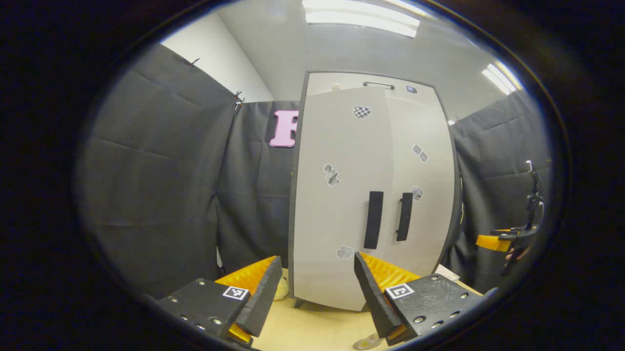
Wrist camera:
Question: If you measured from the camera, would the spot at <244, 82> or the spot at <211, 110> be closer?
Answer: the spot at <211, 110>

Question: Find the depth of the spot at <229, 174>. No need to be exact.
Answer: ~93 cm

Question: Give the depth of the spot at <212, 266> relative to the camera. No need to be exact.
Answer: ~73 cm

Question: Say whether the spot at <259, 256> is located less than 200 cm from the camera that shot this.
Answer: yes

Question: What depth does the camera see the spot at <181, 177> at? No need to be exact.
Answer: ~67 cm

Question: I'd like the distance from the camera to the spot at <276, 178>. No need to be exact.
Answer: ~90 cm

Question: The spot at <276, 178> and the spot at <212, 266>: distance? No need to be exact.
Answer: ~84 cm

Question: distance the spot at <259, 256> and the spot at <244, 82>
No need to be exact.
Answer: ~190 cm

